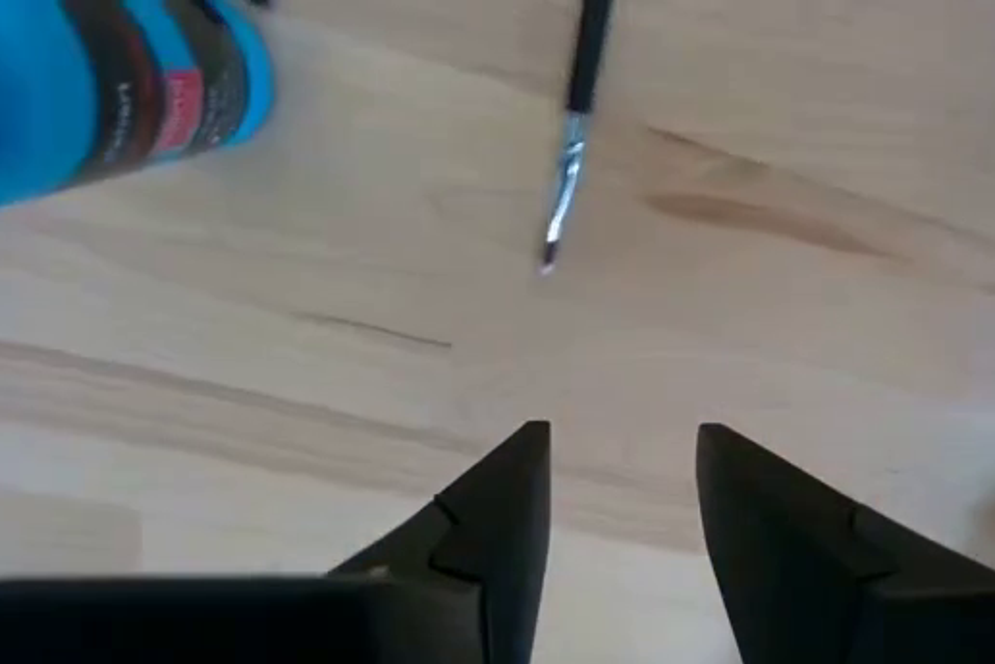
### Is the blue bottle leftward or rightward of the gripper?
left

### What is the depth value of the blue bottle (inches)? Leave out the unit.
3.2

